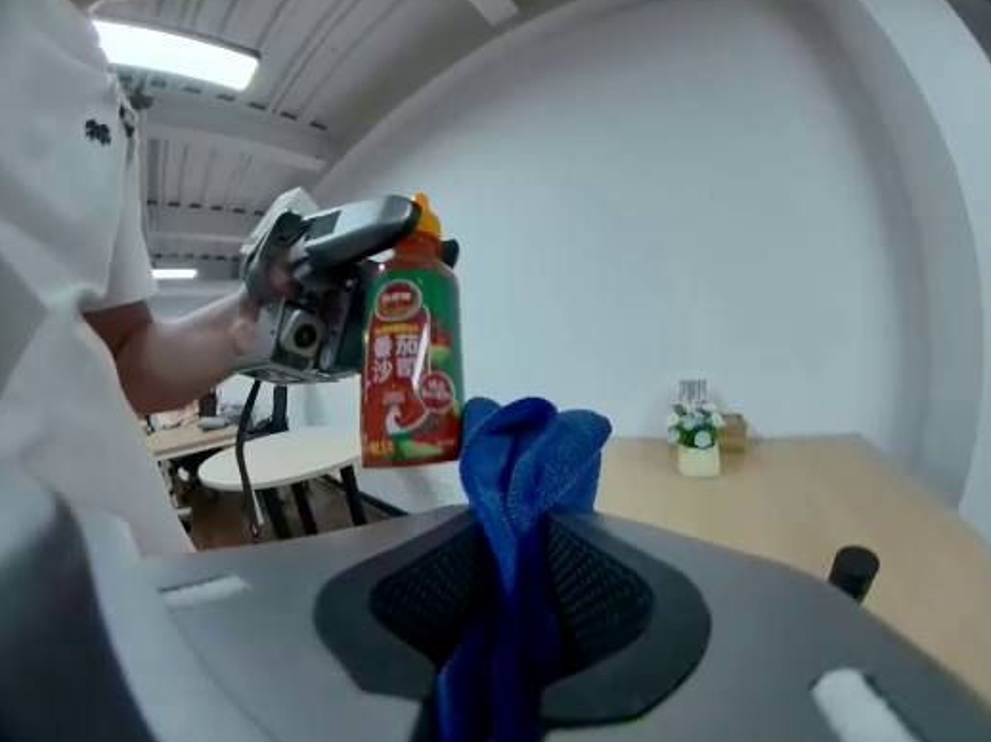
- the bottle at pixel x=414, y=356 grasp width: 4.5 centimetres
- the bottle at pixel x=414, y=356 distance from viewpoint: 12.7 centimetres
